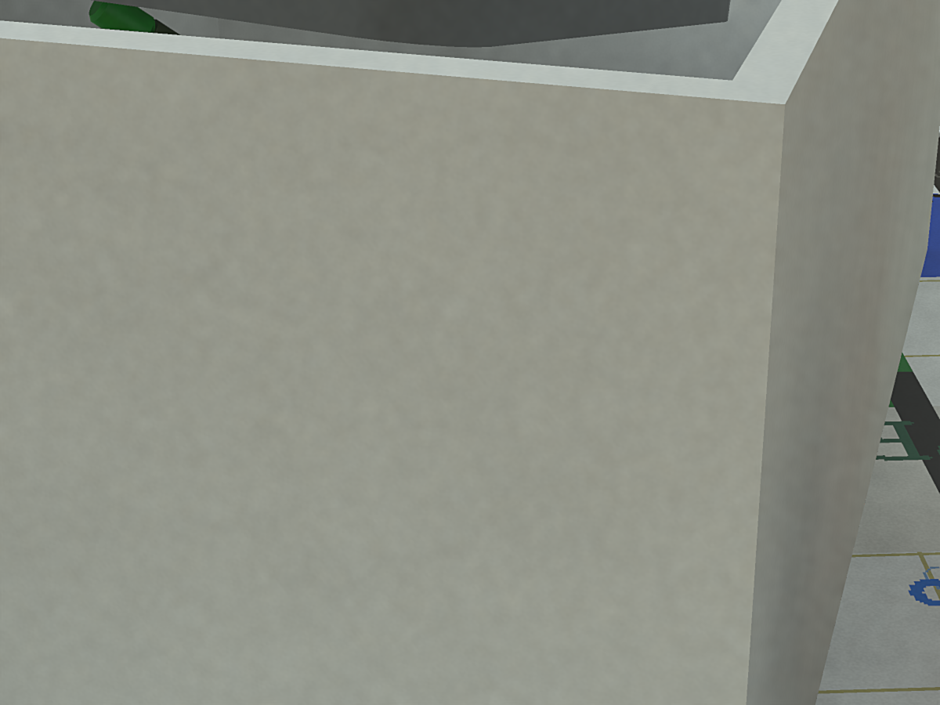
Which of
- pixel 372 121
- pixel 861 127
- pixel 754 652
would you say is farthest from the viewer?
pixel 861 127

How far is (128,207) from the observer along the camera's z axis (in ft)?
0.92

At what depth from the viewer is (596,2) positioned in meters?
0.42

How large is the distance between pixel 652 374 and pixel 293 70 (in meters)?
0.07

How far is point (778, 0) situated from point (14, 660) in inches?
14.92

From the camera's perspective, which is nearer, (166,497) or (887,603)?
(166,497)

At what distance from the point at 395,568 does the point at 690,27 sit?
0.37 meters

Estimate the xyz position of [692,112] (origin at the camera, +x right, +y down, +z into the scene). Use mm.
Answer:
(29, -31, 249)

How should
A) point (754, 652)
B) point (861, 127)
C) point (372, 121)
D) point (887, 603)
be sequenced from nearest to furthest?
1. point (372, 121)
2. point (754, 652)
3. point (861, 127)
4. point (887, 603)

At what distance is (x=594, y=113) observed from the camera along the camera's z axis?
25.3cm

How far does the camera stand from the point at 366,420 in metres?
0.28

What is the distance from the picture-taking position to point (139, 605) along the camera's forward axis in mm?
312

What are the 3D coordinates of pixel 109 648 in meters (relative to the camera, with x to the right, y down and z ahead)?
(-0.060, 0.049, 0.318)

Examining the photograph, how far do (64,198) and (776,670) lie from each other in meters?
0.14

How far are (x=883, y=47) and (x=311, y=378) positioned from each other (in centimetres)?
15.5

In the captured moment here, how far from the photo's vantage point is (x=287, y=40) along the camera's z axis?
2.215 ft

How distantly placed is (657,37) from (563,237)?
386 mm

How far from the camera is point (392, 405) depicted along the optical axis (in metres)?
0.28

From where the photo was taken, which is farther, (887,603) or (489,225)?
(887,603)

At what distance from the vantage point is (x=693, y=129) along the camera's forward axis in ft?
0.82

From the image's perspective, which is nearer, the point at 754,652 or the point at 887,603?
the point at 754,652

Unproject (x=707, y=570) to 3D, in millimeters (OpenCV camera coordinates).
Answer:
(34, 32, 278)

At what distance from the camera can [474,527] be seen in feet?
0.94
